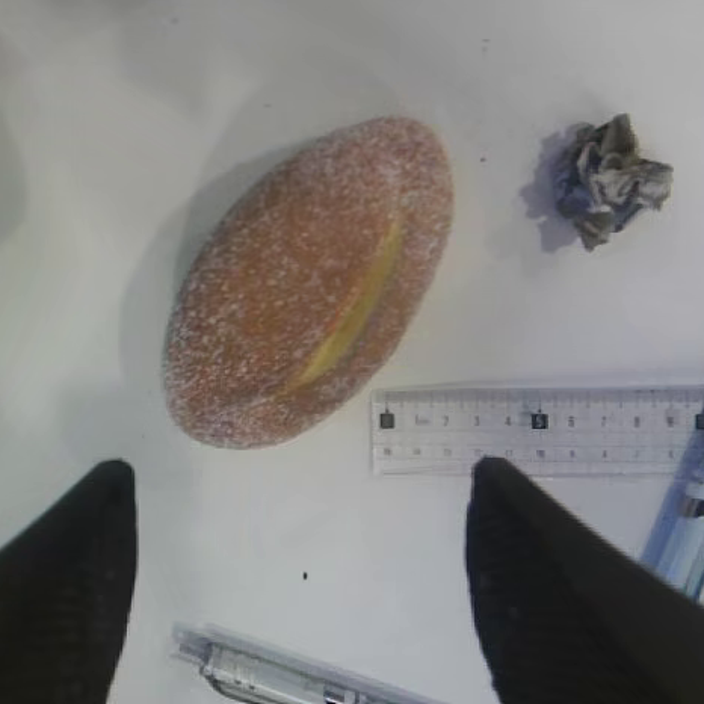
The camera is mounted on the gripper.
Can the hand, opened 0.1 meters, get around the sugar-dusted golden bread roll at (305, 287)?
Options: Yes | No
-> Yes
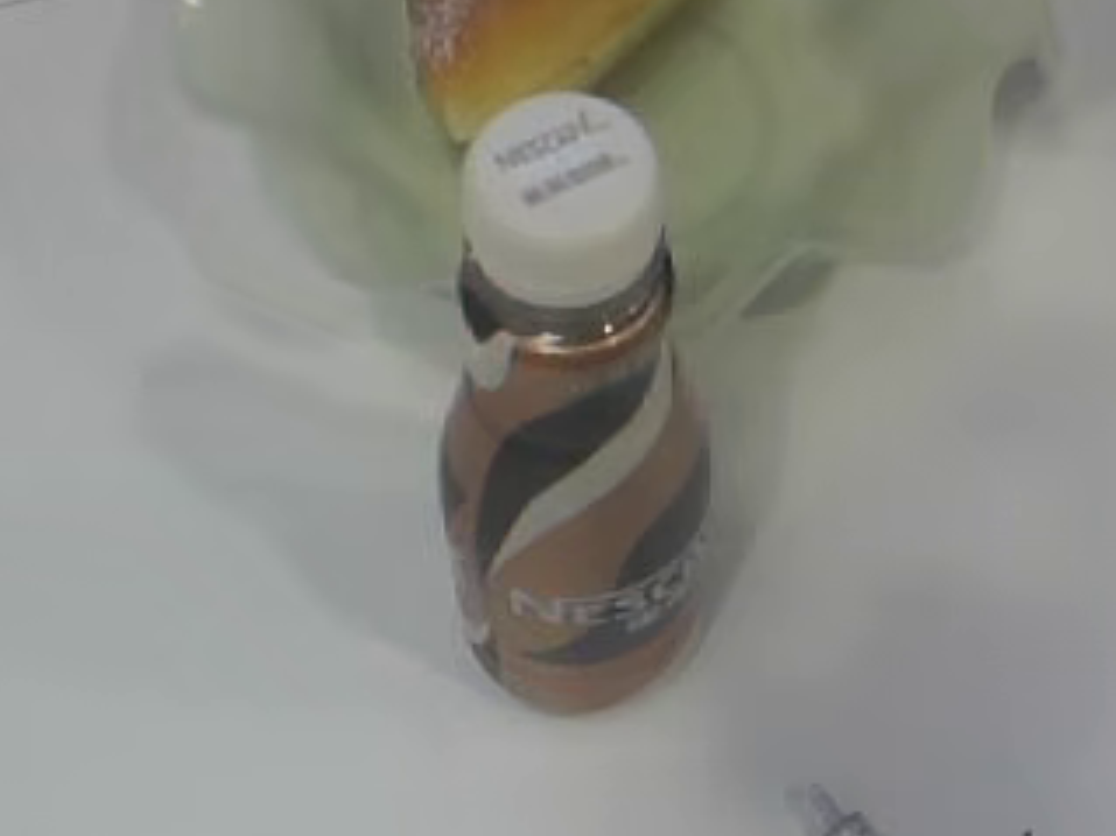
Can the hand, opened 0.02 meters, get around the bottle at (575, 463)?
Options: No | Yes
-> No
